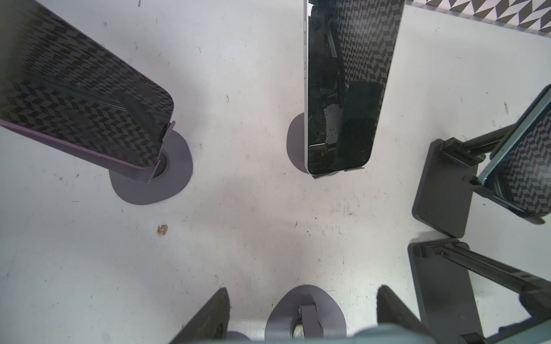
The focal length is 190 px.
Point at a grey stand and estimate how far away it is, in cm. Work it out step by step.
Location: (307, 306)
Endpoints: (271, 313), (341, 310)
Apparent span = √((341 - 271)² + (313 - 310)²) = 70 px
Physical span ≈ 7.7 cm
Depth = focal length · physical span / apparent span = 190 · 7.7 / 70 = 20.9 cm
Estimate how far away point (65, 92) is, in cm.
12.5
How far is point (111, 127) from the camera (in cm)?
14.3
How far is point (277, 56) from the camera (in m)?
0.279
